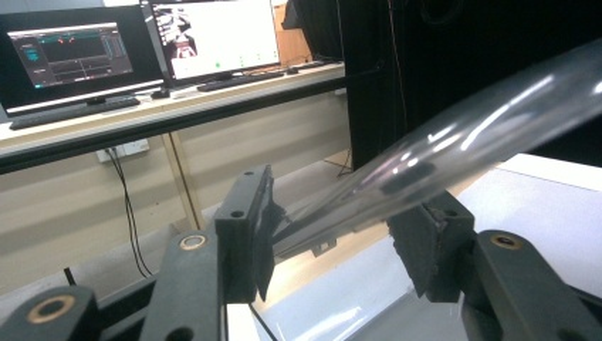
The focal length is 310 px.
Input: Is the spot at pixel column 570, row 22 nearer to the camera than the spot at pixel column 176, row 70, or the other way round?
Output: the spot at pixel column 570, row 22
Input: If I'm looking through this camera, how far away is the spot at pixel column 24, row 111? Round it. Spell it out.
Output: one hundred twenty-four centimetres
Input: Determine whether the spot at pixel column 192, row 189 or the spot at pixel column 358, row 257 is closer to the camera.
Output: the spot at pixel column 358, row 257
Input: At what distance from the camera does the spot at pixel column 67, row 112 appear? Round it. Spell it out.
Output: one hundred twenty-six centimetres
Input: Roughly how far is the spot at pixel column 192, row 189 from the spot at pixel column 570, row 22 in the actual scene? Round it. Spell it out.
Output: one hundred forty-six centimetres
Input: Depth estimate for the spot at pixel column 440, row 63, please. Round it. Spell it out.
Output: one hundred twenty-eight centimetres
